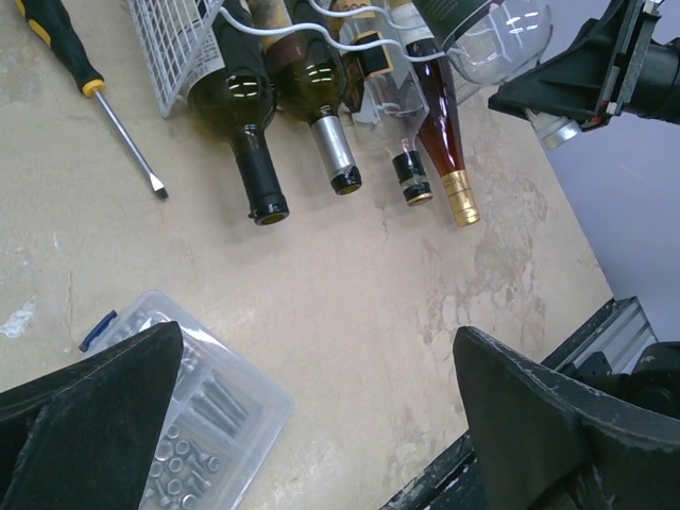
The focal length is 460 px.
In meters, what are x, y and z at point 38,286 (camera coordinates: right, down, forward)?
(-0.202, 0.021, 0.304)

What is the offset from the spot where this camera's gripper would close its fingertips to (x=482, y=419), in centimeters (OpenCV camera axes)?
(4.5, 1.8, -2.9)

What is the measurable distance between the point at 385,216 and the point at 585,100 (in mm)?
221

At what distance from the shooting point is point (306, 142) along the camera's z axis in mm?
482

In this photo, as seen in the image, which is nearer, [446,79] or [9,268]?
[9,268]

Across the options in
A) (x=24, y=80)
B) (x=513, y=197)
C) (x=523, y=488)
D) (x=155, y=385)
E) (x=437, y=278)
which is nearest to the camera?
(x=523, y=488)

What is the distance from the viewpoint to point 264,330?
38.7cm

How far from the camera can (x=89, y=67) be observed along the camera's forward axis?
13.98 inches

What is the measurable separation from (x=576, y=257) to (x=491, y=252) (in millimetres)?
219

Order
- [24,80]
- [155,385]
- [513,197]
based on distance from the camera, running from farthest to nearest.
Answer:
[513,197]
[24,80]
[155,385]

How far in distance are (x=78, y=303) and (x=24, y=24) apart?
0.226m

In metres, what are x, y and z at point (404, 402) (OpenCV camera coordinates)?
(0.063, 0.143, 0.446)

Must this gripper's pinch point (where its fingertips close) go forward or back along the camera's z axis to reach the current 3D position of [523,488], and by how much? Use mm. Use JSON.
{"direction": "back", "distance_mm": 54}

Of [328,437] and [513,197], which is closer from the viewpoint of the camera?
[328,437]

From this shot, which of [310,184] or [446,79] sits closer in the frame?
[310,184]

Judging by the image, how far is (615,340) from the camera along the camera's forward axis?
710 millimetres

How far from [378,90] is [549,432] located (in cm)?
44.3

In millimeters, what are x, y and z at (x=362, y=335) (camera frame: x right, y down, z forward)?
(22, 78, 444)

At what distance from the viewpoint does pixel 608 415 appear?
0.076m

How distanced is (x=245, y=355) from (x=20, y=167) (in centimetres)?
21.3

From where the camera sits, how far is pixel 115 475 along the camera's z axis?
10.4cm

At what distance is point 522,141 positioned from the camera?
29.69 inches

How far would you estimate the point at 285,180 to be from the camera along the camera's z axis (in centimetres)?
45.1

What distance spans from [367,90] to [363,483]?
0.380m

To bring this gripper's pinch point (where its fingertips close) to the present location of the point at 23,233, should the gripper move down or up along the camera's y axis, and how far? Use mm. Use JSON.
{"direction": "up", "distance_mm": 40}

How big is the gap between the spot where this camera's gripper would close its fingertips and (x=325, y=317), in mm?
279

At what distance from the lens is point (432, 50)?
21.04 inches
